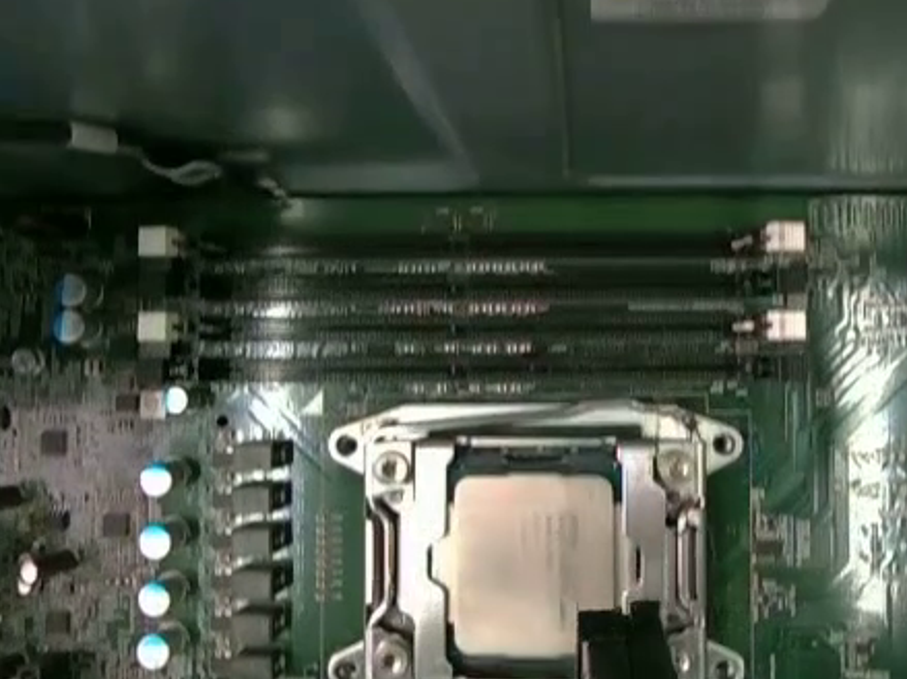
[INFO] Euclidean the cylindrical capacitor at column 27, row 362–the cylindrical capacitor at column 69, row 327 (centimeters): 2
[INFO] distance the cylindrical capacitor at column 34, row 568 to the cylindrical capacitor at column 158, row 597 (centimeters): 3
